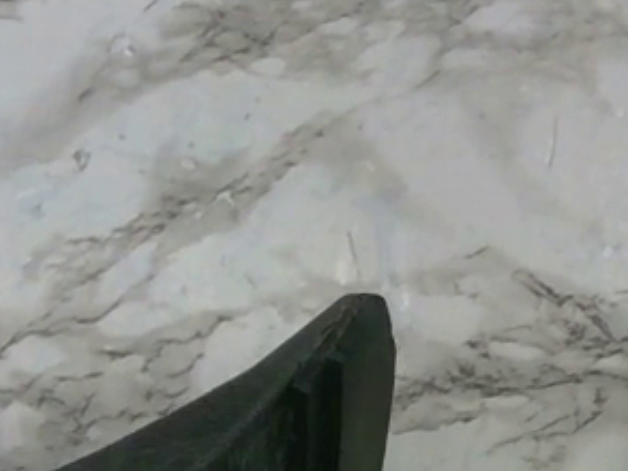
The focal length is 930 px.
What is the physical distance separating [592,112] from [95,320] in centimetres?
19.7

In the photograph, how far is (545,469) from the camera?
0.320 m

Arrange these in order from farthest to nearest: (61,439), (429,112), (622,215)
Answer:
(61,439) > (429,112) > (622,215)

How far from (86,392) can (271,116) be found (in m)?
0.120

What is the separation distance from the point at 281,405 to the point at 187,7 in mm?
291

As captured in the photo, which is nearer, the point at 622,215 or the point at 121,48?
the point at 622,215

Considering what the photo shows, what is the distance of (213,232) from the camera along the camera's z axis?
0.361 meters

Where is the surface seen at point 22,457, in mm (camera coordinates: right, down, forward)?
(-101, 80, 374)

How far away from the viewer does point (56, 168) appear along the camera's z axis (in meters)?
0.380

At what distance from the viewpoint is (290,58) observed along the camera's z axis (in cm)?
35.8

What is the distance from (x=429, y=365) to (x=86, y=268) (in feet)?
0.433

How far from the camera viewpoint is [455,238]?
1.100 feet

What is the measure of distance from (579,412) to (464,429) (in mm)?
41

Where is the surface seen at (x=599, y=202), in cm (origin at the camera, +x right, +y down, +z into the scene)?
(10.1, -1.2, 32.1)

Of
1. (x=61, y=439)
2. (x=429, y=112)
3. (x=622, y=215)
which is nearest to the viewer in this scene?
(x=622, y=215)

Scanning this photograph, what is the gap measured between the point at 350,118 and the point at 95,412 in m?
0.140

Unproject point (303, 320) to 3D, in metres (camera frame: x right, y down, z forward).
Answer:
(-0.002, 0.030, 0.349)

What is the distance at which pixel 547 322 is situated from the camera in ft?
1.062

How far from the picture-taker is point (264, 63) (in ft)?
1.182

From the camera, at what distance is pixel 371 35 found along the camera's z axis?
0.349 meters

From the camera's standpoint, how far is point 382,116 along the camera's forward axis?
346 millimetres

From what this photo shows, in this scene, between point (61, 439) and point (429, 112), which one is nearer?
point (429, 112)

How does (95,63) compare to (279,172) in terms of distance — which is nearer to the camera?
(279,172)
